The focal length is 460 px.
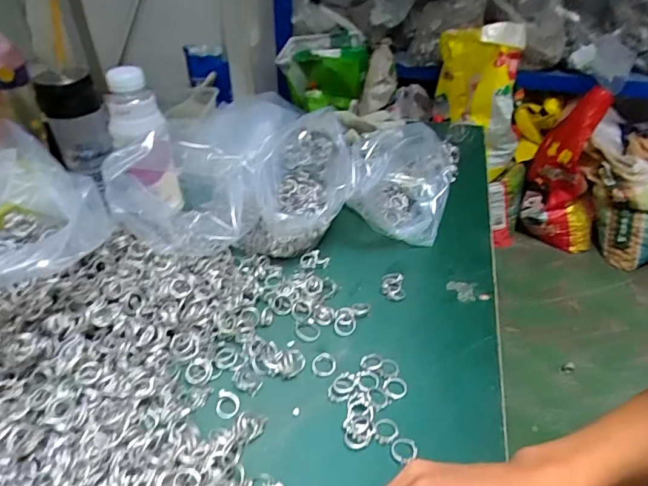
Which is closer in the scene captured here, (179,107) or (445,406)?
(445,406)

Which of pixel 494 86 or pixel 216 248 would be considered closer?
pixel 216 248

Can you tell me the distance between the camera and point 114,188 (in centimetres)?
45.4

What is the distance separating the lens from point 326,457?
36.6cm

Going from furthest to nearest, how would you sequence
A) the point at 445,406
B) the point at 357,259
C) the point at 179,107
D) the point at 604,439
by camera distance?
the point at 179,107 → the point at 357,259 → the point at 445,406 → the point at 604,439

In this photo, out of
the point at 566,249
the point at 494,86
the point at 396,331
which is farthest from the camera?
the point at 566,249

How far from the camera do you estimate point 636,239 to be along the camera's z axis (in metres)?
1.65

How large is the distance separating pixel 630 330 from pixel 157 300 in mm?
1527

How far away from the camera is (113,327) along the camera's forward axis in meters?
0.43

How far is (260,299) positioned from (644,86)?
162.2cm

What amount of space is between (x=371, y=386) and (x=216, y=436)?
0.14m

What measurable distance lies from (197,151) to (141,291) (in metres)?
0.18

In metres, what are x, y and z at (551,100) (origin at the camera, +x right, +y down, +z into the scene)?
(0.855, -0.535, 1.728)

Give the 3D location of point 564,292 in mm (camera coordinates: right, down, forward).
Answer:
(850, 174, 1622)

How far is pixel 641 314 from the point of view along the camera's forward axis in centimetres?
151.3

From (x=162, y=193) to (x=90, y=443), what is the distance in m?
0.35

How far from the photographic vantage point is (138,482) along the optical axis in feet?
1.08

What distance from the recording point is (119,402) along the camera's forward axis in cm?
38.8

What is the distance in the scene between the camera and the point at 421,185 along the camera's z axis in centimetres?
67.7

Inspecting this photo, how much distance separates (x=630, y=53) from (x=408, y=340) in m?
1.67

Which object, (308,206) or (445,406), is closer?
(445,406)

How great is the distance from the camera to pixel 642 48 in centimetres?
159.9

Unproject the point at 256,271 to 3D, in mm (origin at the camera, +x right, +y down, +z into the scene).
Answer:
(-80, 33, 542)
